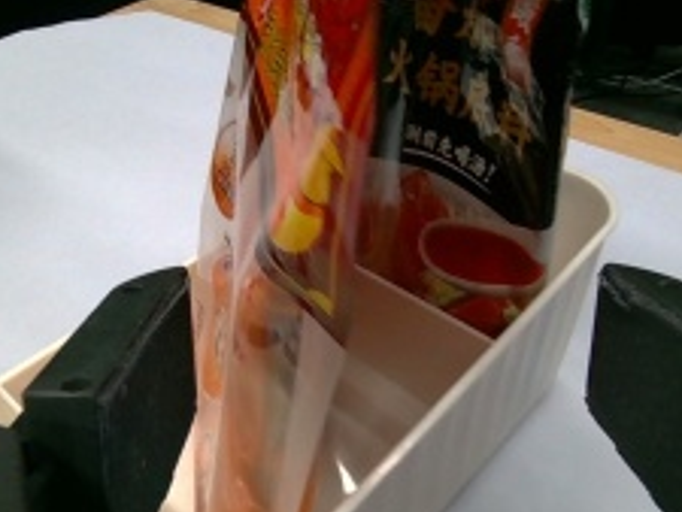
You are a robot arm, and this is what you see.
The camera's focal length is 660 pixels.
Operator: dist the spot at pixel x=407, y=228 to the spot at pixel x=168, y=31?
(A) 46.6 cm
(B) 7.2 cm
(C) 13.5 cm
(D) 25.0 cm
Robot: A
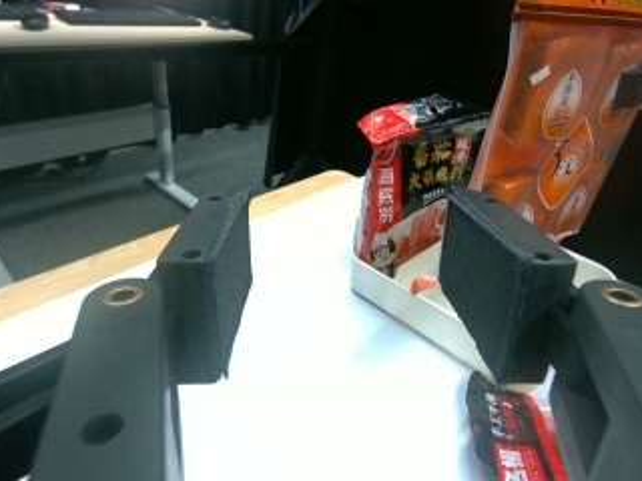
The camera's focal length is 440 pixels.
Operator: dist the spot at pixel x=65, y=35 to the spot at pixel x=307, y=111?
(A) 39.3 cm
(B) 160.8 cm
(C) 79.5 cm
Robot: C
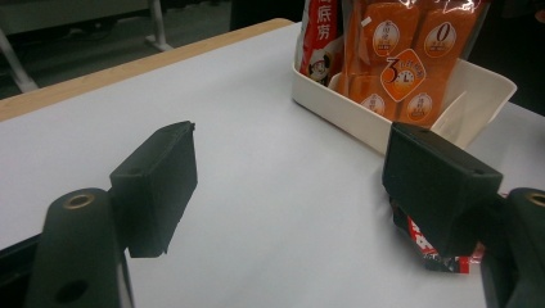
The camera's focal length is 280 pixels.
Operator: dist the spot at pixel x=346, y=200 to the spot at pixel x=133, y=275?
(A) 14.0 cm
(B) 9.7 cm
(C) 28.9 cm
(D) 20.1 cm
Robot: D
